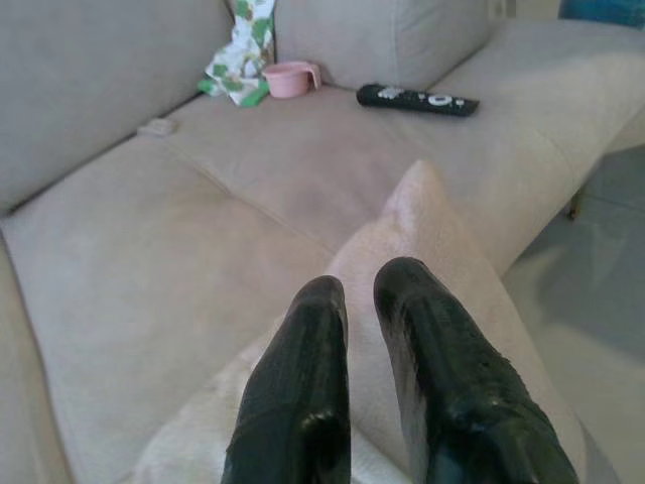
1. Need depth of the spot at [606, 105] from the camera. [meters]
Maybe 0.526 m.
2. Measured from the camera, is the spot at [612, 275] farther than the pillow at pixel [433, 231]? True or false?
true
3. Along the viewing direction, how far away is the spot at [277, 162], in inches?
That's 21.7 in.
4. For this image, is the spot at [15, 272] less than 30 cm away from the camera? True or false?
false
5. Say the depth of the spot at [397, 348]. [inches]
3.1 in from the camera.
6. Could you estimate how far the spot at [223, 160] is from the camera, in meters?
Its depth is about 0.596 m.
